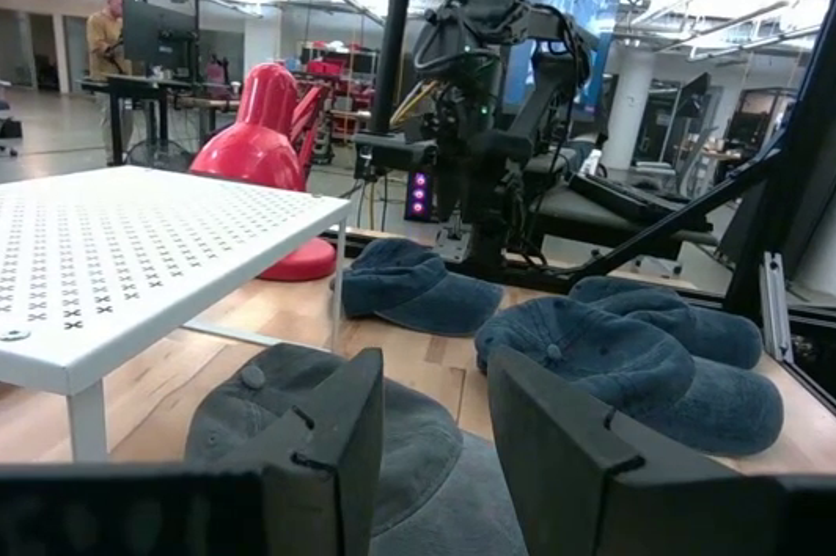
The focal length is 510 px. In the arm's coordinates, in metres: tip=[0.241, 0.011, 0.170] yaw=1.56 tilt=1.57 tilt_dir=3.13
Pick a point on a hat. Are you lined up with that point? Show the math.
Hat: pixel (415, 449)
Going straight down, the gripper lands at: (415, 514)
Offset right in the picture ≈ 0.017 m
Offset up in the picture ≈ 0.143 m
Picture right, in the arm's axes = (cos(yaw), sin(yaw)) = (cos(1.56), sin(1.56)) = (0.011, 1.000)
Picture up, in the arm's axes = (-sin(yaw), cos(yaw)) = (-1.000, 0.011)
Move = offset right × picture right + offset up × picture up = 0.017 × (0.011, 1.000) + 0.143 × (-1.000, 0.011) = (-0.143, 0.019) m
New position = tip + move = (0.241, 0.011) + (-0.143, 0.019) = (0.098, 0.030) m
Distance to move = √((-0.143)² + 0.019²) = 0.144 m
Lined up (within 0.02 m)? 0.144 ≥ 0.02, so no
